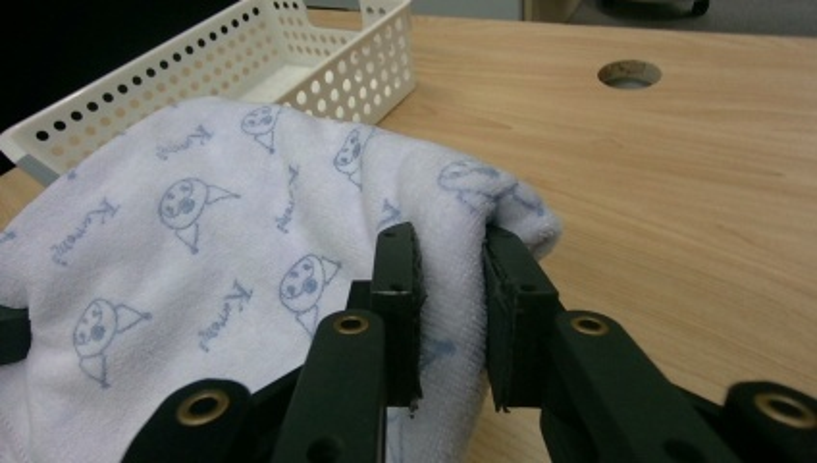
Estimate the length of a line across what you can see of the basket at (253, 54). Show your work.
Real span ≈ 31.2 cm
Opposite edges: (39, 112), (408, 44)
Span in the image = sqrt((408 - 39)^2 + (112 - 44)^2) = 375 px
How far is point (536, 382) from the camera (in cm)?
7.8
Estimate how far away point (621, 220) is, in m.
0.256
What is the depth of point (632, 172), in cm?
28.1
